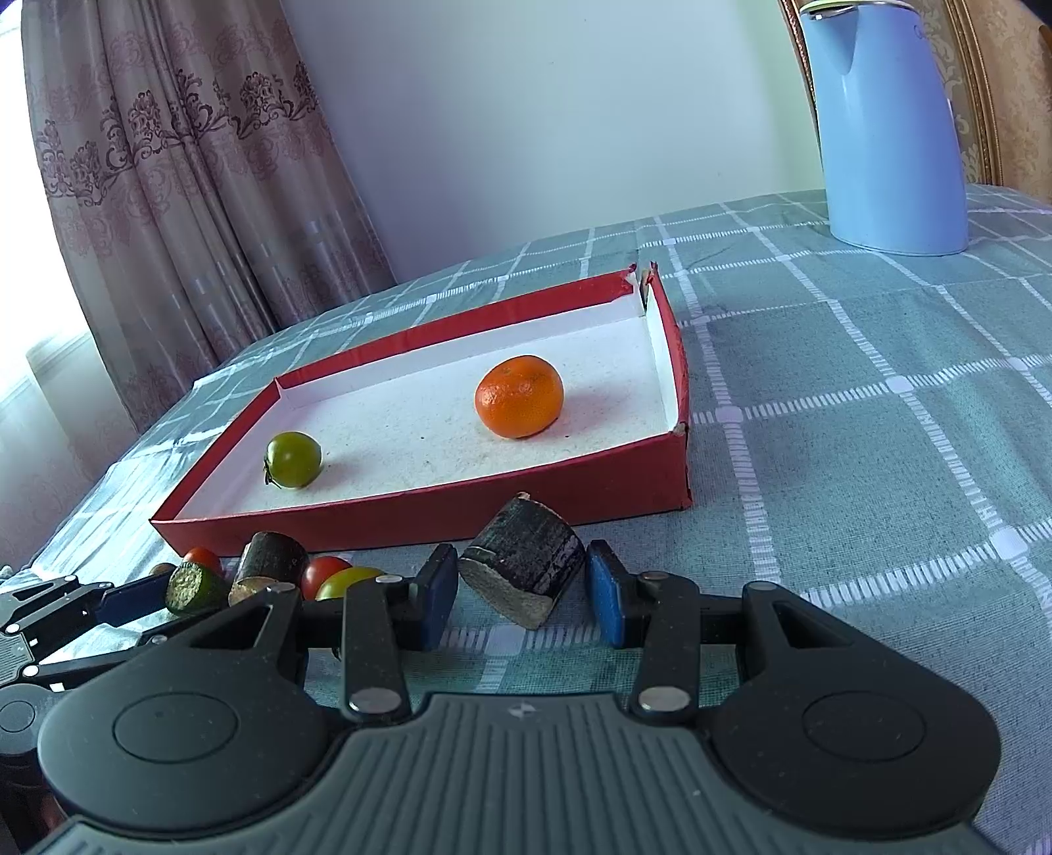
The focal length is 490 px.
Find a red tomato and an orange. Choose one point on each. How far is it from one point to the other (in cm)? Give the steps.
Red tomato: at (202, 556), depth ≈ 22.0 cm
Orange: at (520, 396), depth ≈ 23.6 cm
Gap across the image ≈ 19.0 cm
Depth gap = 23.6 − 22.0 = 1.6 cm
Distance = √(gap across the image² + depth gap²) = √(19.0² + 1.6²) = 19.1 cm
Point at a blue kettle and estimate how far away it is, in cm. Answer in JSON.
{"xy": [893, 170], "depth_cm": 26.8}
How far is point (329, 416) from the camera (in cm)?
36.1
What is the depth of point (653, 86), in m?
0.82
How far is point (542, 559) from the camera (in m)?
0.12
